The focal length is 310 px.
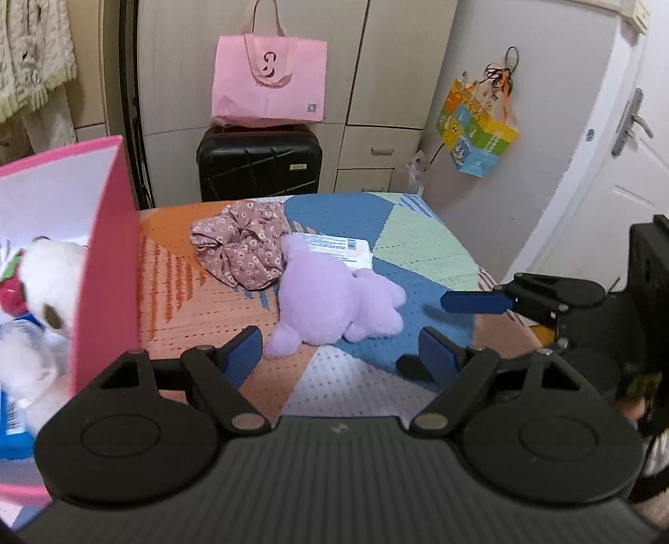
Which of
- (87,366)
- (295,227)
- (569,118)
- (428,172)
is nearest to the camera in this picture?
(87,366)

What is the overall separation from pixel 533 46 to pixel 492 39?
185 mm

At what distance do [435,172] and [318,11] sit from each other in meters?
0.723

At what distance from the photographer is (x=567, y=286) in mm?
187

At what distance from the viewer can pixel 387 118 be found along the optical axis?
1072 millimetres

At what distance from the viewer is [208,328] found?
0.745ft

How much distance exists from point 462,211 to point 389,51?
1.995 feet

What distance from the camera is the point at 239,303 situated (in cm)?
25.2

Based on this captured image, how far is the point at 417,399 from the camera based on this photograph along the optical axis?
21.2cm

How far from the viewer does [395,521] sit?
3.3cm

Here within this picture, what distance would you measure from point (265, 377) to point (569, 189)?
81.8 centimetres

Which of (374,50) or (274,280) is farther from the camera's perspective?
(374,50)

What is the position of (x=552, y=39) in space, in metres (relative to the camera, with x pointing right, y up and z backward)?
(0.567, 0.580, -0.518)

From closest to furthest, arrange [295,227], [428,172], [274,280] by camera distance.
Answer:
[274,280], [295,227], [428,172]

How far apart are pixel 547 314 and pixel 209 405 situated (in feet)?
0.685

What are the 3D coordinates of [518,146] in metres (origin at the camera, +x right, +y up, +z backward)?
(0.505, 0.312, -0.728)

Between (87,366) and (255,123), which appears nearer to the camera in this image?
(87,366)

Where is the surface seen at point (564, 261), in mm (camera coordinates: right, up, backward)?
(760, -11, -847)

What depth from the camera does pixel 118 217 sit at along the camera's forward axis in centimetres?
19.8

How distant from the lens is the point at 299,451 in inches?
1.93

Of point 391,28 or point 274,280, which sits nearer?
point 274,280

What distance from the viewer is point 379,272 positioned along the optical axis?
307 millimetres

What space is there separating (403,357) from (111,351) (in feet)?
0.675
